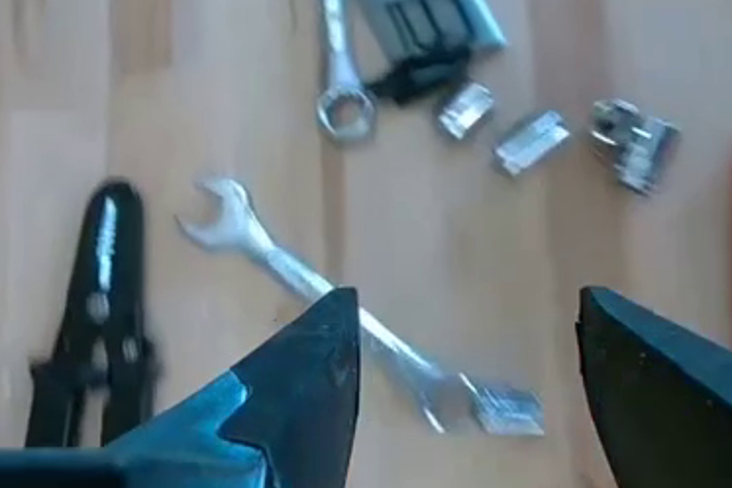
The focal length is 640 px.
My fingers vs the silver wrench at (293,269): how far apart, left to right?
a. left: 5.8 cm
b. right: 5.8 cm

a. left: 5.8 cm

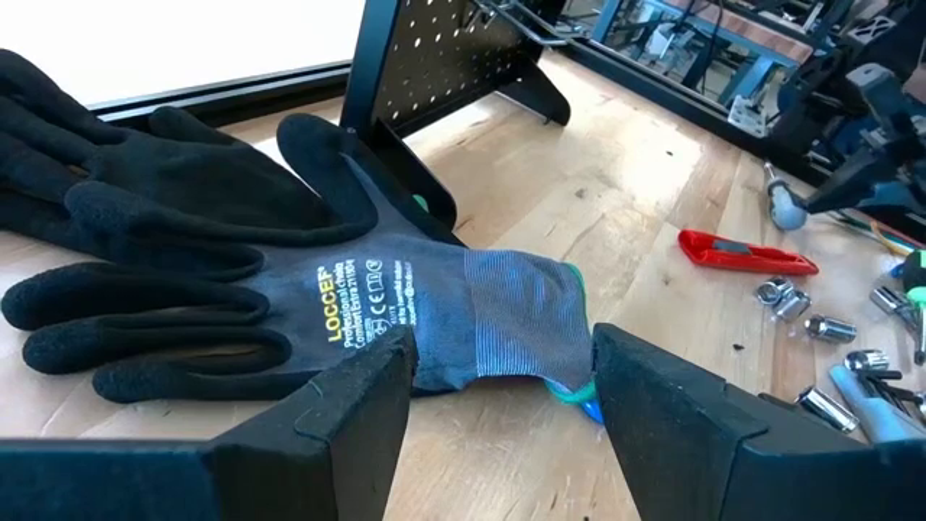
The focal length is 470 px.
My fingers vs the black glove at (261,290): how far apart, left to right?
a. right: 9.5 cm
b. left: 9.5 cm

b. left: 9.5 cm

